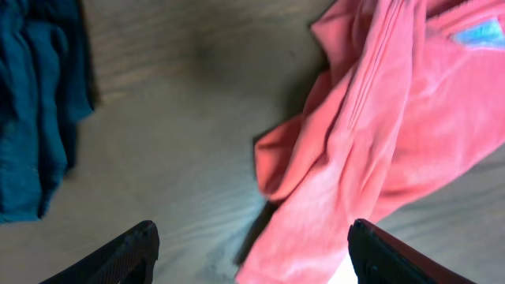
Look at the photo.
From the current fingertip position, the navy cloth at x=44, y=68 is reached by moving 18.4 centimetres left, 3.3 centimetres up and 15.8 centimetres forward.
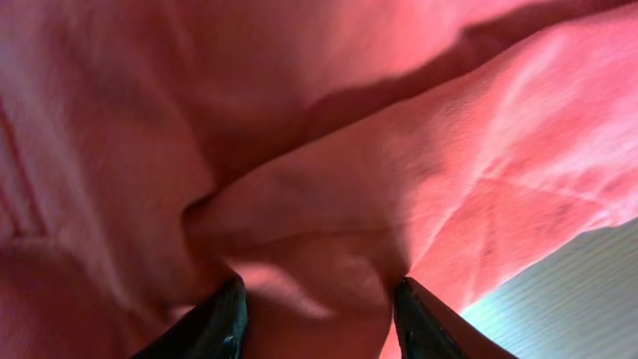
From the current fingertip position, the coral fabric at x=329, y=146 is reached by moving 0.3 centimetres right, 4.1 centimetres up and 1.4 centimetres forward.
